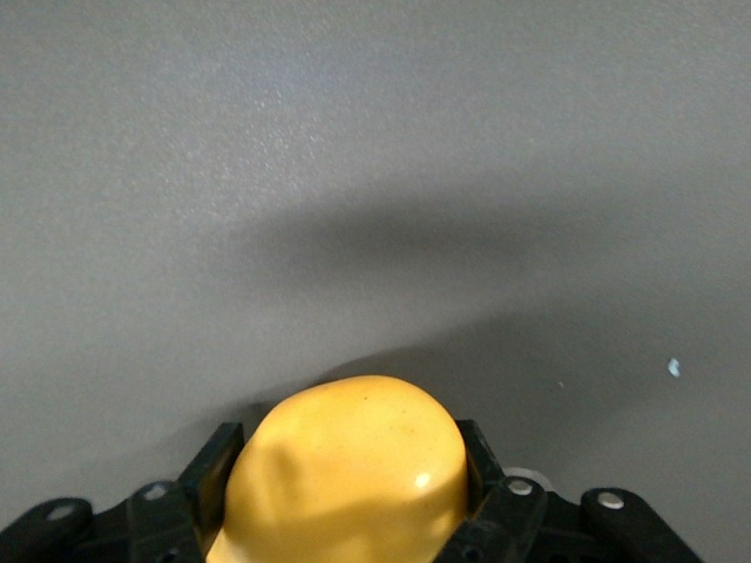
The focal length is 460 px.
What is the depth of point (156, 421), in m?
0.167
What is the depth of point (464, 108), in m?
0.150
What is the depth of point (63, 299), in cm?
15.7
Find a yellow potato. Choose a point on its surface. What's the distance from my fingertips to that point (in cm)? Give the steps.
Where the fingertips would meet: at (350, 458), depth ≈ 16.4 cm
Yellow potato: at (353, 470), depth ≈ 12.4 cm
Forward = object depth − fingertip depth = 12.4 − 16.4 = -4.0 cm
Right of the fingertips ≈ 0.3 cm
Down from the fingertips ≈ -1.2 cm
Straight-line distance = √(forward² + right² + down²) = √((-4.0)² + 0.3² + (-1.2)²) = 4.2 cm
